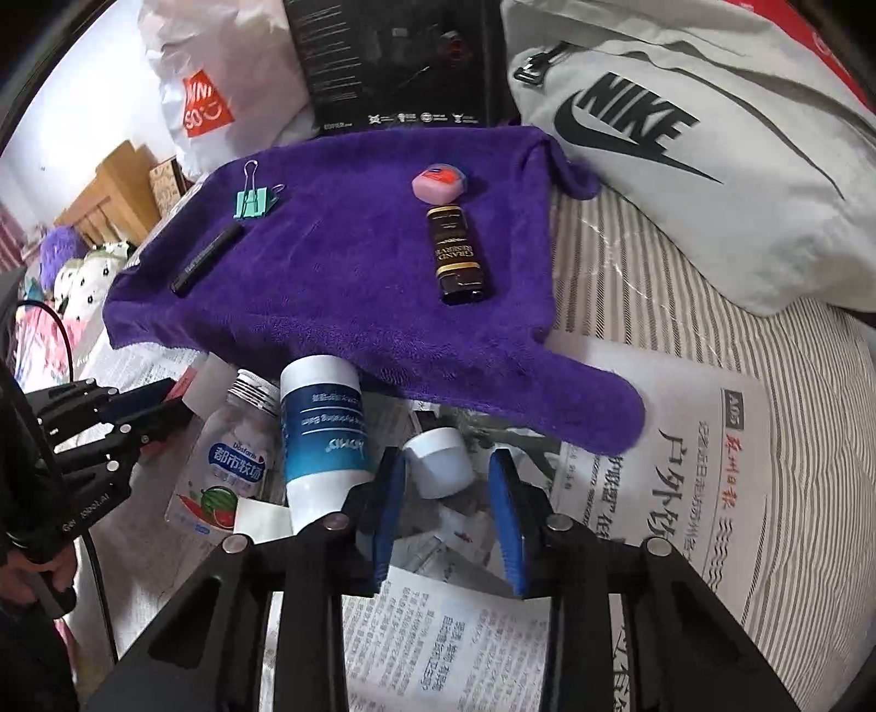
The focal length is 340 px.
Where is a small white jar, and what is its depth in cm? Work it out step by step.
Location: (441, 460)
Opposite edges: (426, 431), (452, 495)
Size in the image = sqrt((452 - 426)^2 + (495 - 431)^2) = 69 px
True size ≈ 2.5 cm
Depth = focal length * true size / size in the image = 340 * 2.5 / 69 = 12.3 cm
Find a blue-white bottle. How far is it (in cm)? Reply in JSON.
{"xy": [325, 432], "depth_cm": 11.4}
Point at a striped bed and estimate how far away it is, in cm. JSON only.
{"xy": [657, 296], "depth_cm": 17.0}
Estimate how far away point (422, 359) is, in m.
0.122
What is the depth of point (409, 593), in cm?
11.2
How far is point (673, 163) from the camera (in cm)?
14.2
